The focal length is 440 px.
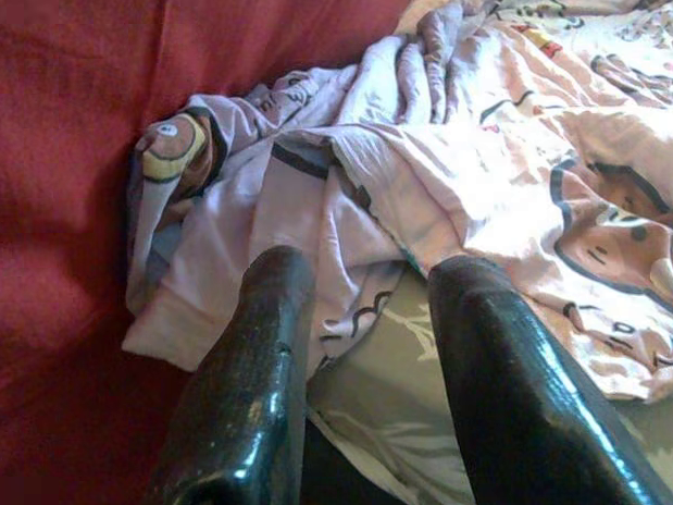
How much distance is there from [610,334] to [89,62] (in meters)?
0.385

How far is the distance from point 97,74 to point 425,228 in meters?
0.238

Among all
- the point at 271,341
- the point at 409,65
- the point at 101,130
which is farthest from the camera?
the point at 409,65

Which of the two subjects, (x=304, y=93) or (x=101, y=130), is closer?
(x=101, y=130)

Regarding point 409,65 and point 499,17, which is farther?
point 499,17

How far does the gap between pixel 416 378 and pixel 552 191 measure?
0.741ft

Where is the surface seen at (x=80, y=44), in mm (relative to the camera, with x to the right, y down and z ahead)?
(-115, -93, 193)

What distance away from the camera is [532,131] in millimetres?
471

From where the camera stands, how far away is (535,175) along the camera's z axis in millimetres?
427

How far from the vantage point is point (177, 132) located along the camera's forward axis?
0.287 meters

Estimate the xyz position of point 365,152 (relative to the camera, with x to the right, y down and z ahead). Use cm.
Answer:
(2.1, -7.3, 31.9)

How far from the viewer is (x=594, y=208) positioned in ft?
1.333

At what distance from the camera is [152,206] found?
0.289m

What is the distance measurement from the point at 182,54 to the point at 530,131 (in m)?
0.367

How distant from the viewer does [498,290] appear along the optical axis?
0.251ft

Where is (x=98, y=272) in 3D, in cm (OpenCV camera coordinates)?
(-16.1, 1.4, 29.3)

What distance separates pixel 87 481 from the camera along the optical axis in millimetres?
359

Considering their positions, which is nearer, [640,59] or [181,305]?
[181,305]

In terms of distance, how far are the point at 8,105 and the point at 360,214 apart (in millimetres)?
212

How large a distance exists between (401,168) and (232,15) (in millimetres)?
160

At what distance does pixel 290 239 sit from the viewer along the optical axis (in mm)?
306

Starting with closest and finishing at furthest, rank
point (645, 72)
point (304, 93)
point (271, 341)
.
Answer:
point (271, 341)
point (304, 93)
point (645, 72)

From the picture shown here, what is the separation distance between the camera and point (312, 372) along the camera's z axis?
13.04 inches
